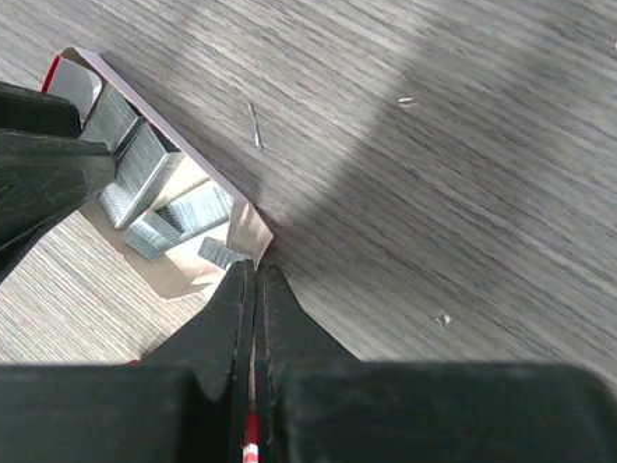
From the lens, the surface at (433, 257) is about 13.5 cm away.
From the lens, the surface at (150, 99) is about 15.7 cm away.
Along the camera's viewing axis, the surface at (487, 17) is 11.4 cm out.
The z-distance from the camera to the surface at (210, 339) is 9.0 cm.
The actual distance between the surface at (433, 257) and the surface at (311, 262) is close to 3.3 cm.
